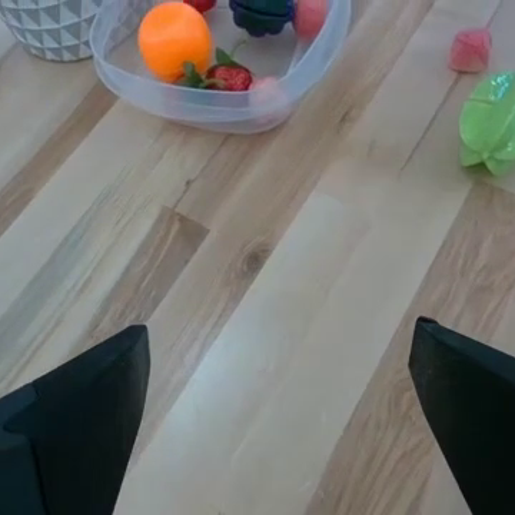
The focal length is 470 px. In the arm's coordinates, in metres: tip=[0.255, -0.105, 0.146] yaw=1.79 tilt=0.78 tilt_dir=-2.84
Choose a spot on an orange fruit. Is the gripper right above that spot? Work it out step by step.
Orange fruit: pixel (173, 37)
Spot straight below the gripper: (276, 417)
Offset right in the picture ≈ -0.061 m
Offset up in the picture ≈ 0.243 m
Picture right, in the arm's axes = (cos(yaw), sin(yaw)) = (cos(1.79), sin(1.79)) = (-0.217, 0.976)
Picture up, in the arm's axes = (-sin(yaw), cos(yaw)) = (-0.976, -0.217)
Move = offset right × picture right + offset up × picture up = -0.061 × (-0.217, 0.976) + 0.243 × (-0.976, -0.217) = (-0.224, -0.112) m
Target = tip + move = (0.255, -0.105) + (-0.224, -0.112) = (0.031, -0.217) m
Length of the move = √((-0.224)² + (-0.112)²) = 0.250 m
Lined up (within 0.02 m)? 0.250 ≥ 0.02, so no
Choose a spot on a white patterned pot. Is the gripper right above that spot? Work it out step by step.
White patterned pot: pixel (49, 23)
Spot straight below the gripper: (276, 417)
Offset right in the picture ≈ -0.164 m
Offset up in the picture ≈ 0.289 m
Picture right, in the arm's axes = (cos(yaw), sin(yaw)) = (cos(1.79), sin(1.79)) = (-0.217, 0.976)
Picture up, in the arm's axes = (-sin(yaw), cos(yaw)) = (-0.976, -0.217)
Move = offset right × picture right + offset up × picture up = -0.164 × (-0.217, 0.976) + 0.289 × (-0.976, -0.217) = (-0.246, -0.223) m
Target = tip + move = (0.255, -0.105) + (-0.246, -0.223) = (0.009, -0.328) m
Length of the move = √((-0.246)² + (-0.223)²) = 0.332 m
Lined up (within 0.02 m)? 0.332 ≥ 0.02, so no
